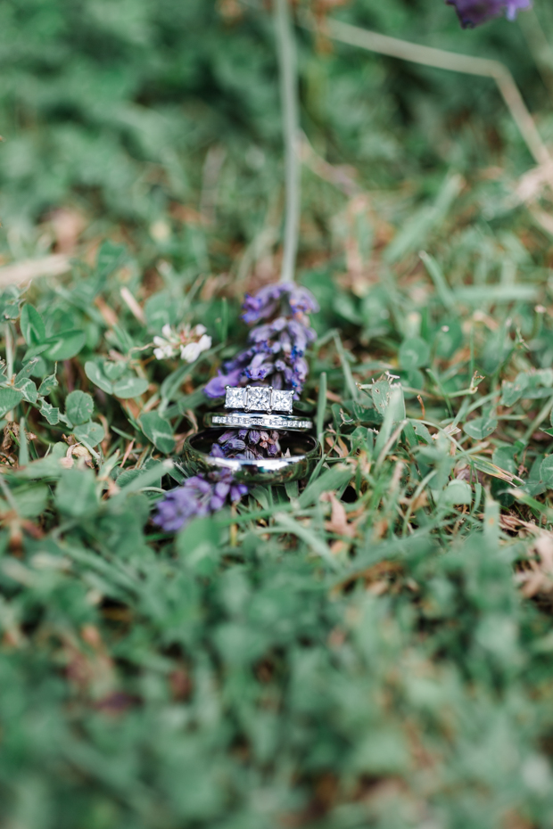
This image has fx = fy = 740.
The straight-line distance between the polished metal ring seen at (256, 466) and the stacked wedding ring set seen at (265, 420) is 11 millimeters.
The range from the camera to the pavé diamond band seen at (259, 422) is 131 millimeters.
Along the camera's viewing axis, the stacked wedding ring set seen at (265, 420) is 131 millimeters out.
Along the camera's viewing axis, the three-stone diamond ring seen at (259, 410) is 134 millimeters out.
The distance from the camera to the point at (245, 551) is 117 millimeters.
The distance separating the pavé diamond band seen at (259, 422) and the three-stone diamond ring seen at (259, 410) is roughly 4 millimeters.
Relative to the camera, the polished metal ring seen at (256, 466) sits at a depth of 123 millimeters.
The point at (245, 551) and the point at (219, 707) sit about 27 millimeters from each other.
